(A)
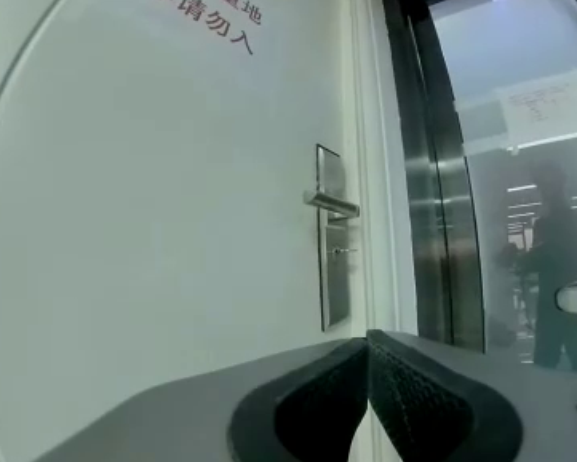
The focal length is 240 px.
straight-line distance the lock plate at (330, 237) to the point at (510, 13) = 1.184m
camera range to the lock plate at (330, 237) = 0.418m
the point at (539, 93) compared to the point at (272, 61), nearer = The point at (272, 61)
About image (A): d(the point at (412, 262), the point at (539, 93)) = 0.737m
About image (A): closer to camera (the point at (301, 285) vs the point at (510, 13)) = The point at (301, 285)
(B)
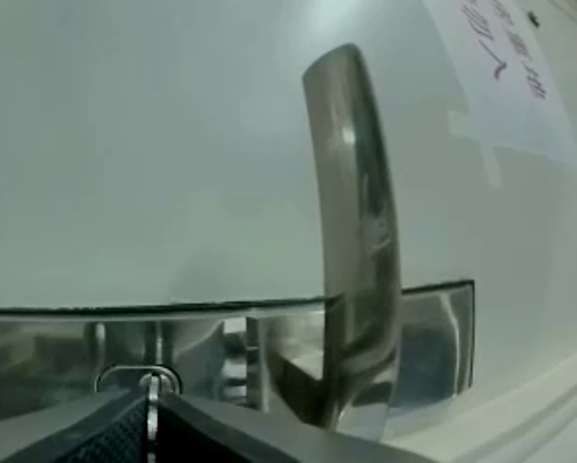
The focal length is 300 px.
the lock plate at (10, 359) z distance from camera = 0.089m
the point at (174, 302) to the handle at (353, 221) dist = 0.089m
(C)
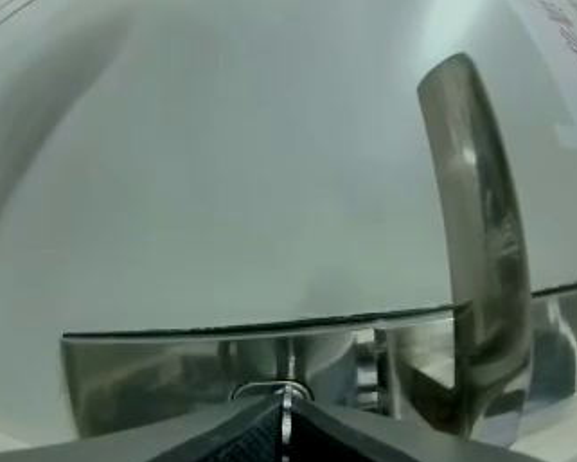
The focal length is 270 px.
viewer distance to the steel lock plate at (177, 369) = 0.119m
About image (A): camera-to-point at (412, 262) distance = 0.629m
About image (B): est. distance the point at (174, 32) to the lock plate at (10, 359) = 0.208m
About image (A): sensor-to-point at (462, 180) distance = 0.636m
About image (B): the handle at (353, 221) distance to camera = 0.096m
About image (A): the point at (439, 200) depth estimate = 0.675m
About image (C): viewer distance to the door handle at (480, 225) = 0.069m
